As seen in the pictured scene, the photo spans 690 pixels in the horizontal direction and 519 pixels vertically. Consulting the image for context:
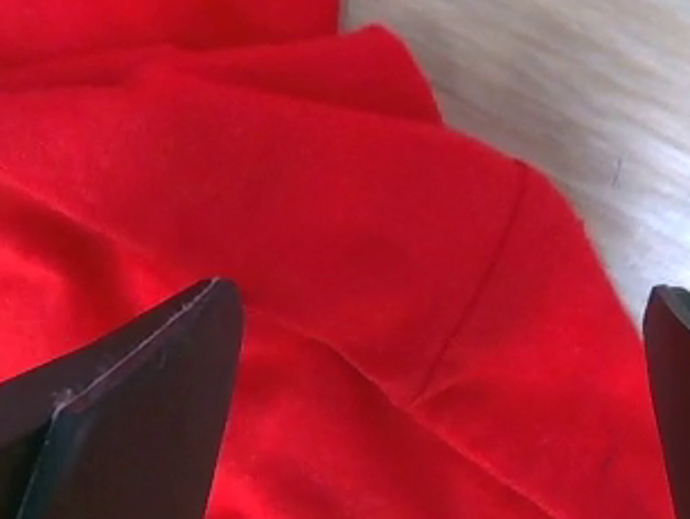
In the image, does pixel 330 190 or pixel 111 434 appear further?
pixel 330 190

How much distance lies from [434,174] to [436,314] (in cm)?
2.7

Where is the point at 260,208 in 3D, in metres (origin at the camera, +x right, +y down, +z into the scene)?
(-0.015, -0.010, 0.166)

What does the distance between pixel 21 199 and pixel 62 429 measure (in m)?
0.101

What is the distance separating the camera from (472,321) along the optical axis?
171mm

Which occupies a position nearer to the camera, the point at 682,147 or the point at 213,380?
the point at 213,380

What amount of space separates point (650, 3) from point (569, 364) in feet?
0.243

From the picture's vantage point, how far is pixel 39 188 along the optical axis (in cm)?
16.7

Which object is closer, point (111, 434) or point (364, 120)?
point (111, 434)

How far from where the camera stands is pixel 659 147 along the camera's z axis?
17.6 cm

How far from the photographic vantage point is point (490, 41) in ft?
0.573

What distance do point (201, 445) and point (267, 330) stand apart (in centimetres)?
5.2

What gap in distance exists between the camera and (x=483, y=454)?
0.179 metres

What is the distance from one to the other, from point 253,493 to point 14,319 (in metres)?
0.059

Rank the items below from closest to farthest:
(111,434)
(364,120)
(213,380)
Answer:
(111,434) < (213,380) < (364,120)

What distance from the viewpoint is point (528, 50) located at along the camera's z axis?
0.571ft

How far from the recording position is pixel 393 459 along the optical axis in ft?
0.612

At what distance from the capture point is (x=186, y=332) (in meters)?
0.125

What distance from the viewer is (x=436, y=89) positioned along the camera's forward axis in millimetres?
180

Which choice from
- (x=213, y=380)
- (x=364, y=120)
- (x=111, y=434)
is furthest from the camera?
(x=364, y=120)

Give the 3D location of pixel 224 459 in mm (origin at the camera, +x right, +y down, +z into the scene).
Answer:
(-24, 40, 187)

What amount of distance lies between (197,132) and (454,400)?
2.82 inches

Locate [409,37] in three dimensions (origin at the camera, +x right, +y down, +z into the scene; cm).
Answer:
(1.3, -4.5, 17.7)
